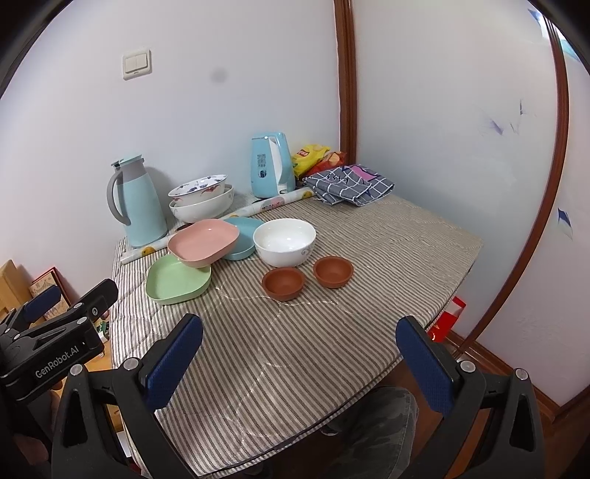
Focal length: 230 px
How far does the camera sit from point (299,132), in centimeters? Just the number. 79.4
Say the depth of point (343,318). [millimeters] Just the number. 341
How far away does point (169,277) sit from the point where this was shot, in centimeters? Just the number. 41.4
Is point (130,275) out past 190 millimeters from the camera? Yes.
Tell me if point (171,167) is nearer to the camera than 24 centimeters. No.
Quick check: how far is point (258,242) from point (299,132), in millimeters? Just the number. 570
